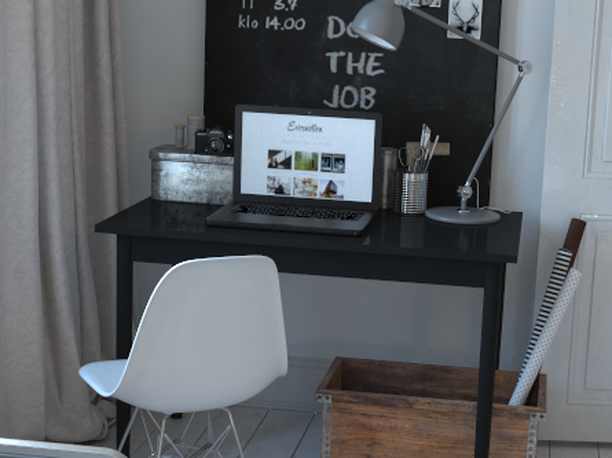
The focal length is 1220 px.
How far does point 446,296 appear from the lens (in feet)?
13.3

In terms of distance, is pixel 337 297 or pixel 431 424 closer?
pixel 431 424

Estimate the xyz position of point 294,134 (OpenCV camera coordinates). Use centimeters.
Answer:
(-3, -28, 365)

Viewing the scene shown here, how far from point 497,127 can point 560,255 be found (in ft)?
1.42

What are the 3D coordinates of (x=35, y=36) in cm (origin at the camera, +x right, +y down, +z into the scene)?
(-74, -53, 340)

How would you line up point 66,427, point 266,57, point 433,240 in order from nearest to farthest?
point 433,240
point 66,427
point 266,57

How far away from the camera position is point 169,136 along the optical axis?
13.6 feet

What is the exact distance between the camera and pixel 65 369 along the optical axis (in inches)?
143

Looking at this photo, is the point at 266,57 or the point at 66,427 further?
the point at 266,57

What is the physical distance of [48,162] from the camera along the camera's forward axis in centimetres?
346

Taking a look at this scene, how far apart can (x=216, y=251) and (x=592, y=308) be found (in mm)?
1234

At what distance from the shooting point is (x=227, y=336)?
2.89 meters

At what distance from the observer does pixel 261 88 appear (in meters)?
3.98

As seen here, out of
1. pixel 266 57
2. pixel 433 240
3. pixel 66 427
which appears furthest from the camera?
pixel 266 57

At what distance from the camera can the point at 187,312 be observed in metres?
2.83

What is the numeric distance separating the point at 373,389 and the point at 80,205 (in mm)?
1063

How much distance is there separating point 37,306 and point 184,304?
0.82 meters

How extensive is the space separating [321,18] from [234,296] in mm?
1348

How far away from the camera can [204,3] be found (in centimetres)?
402

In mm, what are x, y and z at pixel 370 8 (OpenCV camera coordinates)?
(181, -616, 3399)

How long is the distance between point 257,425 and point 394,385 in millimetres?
509

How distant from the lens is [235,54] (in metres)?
3.97
